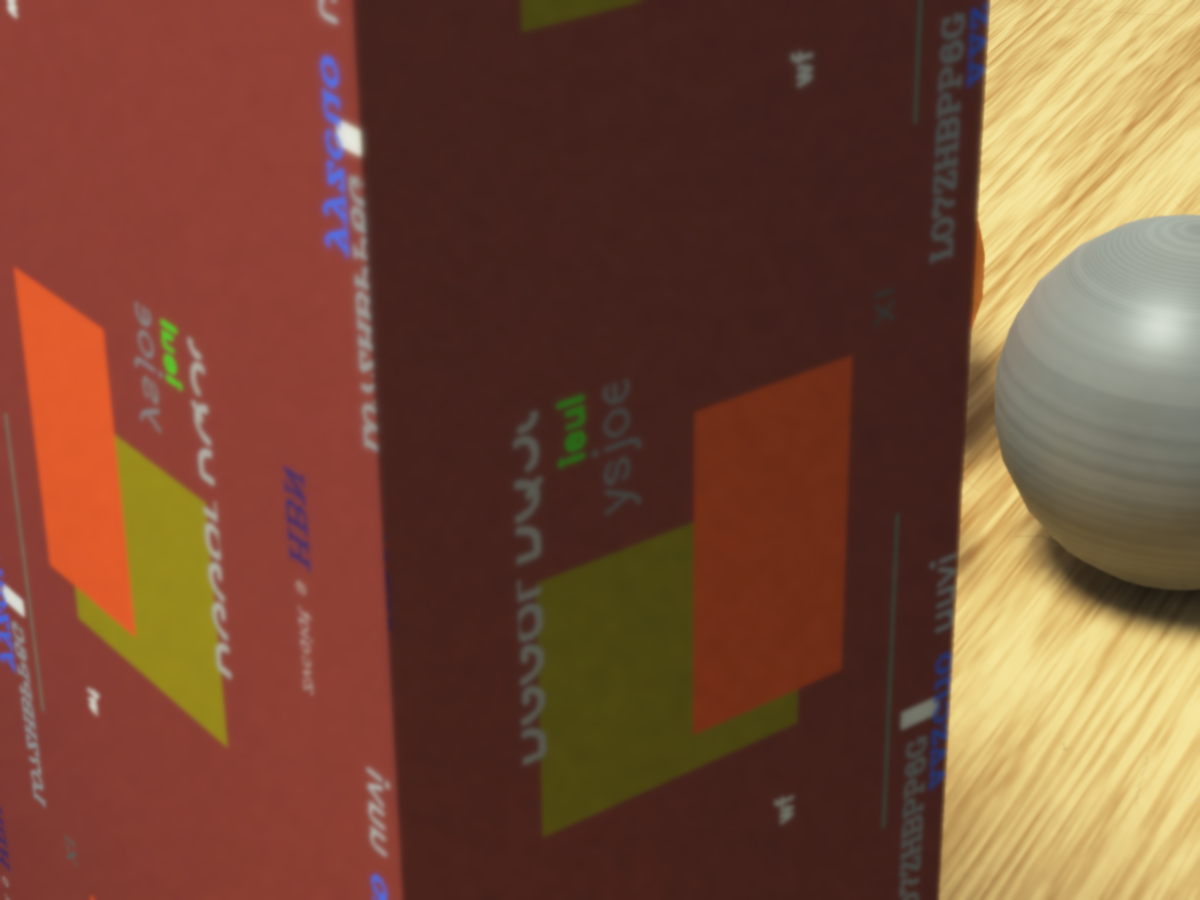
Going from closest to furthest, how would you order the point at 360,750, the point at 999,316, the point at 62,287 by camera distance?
the point at 360,750
the point at 62,287
the point at 999,316

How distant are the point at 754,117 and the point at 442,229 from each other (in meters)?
0.031

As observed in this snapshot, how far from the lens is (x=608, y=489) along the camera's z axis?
0.749ft

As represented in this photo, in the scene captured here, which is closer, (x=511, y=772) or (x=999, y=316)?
(x=511, y=772)

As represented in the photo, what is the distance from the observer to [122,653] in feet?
0.874

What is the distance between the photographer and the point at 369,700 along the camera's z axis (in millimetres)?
225

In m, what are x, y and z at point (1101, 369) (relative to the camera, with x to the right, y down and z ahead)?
(0.072, -0.012, 0.392)

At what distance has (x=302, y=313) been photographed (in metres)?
0.215

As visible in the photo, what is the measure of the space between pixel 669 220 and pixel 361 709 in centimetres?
4.8

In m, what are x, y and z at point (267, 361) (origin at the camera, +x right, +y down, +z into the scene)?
(-0.027, -0.007, 0.222)

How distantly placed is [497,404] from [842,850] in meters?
0.072

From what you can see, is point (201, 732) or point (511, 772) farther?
point (201, 732)

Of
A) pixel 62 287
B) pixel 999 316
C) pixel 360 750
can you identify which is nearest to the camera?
pixel 360 750

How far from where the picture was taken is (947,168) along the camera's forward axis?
0.785ft

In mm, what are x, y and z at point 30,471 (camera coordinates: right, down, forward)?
(-57, 2, 272)

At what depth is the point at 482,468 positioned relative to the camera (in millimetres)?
219

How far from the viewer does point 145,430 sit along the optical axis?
0.808 feet

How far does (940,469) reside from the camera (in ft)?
0.833

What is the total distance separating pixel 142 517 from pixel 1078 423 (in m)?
0.181

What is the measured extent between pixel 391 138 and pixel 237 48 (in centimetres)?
1.8

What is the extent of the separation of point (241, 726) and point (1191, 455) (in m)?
0.183

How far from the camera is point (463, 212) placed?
208 mm
